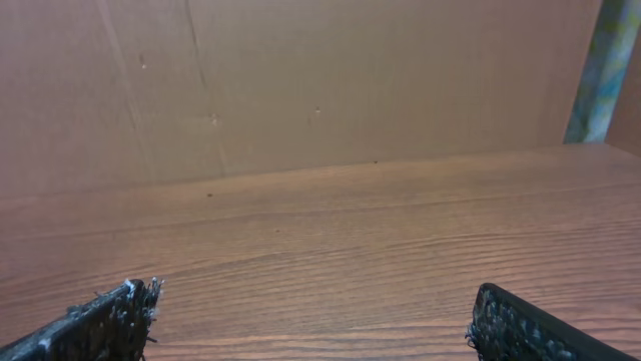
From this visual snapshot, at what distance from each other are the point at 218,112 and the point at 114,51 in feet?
0.639

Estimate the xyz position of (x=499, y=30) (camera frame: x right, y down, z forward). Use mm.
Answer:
(303, -248, 540)

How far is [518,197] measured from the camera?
0.472 metres

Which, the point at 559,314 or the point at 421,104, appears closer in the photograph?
the point at 559,314

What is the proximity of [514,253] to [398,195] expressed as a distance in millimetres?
185

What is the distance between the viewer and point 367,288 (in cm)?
34.0

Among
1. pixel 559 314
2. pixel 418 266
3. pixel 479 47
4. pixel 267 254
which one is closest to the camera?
pixel 559 314

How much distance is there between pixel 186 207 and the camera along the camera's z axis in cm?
54.2

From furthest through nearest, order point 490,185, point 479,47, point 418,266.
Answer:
point 479,47 > point 490,185 > point 418,266

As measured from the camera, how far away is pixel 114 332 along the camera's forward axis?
7.6cm

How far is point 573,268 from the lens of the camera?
0.336 meters

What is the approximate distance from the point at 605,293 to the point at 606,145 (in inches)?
17.01

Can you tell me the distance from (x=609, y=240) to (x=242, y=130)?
553 millimetres

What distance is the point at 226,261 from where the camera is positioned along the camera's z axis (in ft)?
1.328

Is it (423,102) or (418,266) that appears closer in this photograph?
(418,266)

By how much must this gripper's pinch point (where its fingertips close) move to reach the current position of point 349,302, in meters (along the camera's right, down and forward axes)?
(0.031, 0.089, 0.231)

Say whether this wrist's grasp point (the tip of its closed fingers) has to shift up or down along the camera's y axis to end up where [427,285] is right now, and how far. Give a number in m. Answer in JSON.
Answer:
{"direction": "down", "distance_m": 0.075}

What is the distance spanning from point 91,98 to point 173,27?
0.669 ft

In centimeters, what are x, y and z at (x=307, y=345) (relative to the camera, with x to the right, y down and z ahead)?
(-0.9, 14.7, 28.7)

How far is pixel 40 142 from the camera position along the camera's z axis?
0.610m

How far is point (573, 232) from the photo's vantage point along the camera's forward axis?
15.25 inches

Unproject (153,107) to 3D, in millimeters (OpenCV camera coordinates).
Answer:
(-298, -129, 587)

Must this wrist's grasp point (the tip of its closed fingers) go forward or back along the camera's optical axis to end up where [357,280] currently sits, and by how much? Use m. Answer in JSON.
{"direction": "forward", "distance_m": 0.257}

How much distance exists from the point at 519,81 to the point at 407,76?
7.98 inches

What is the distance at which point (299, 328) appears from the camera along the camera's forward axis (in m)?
0.304

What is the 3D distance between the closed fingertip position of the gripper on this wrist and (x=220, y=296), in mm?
291

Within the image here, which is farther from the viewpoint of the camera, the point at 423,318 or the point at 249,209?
the point at 249,209
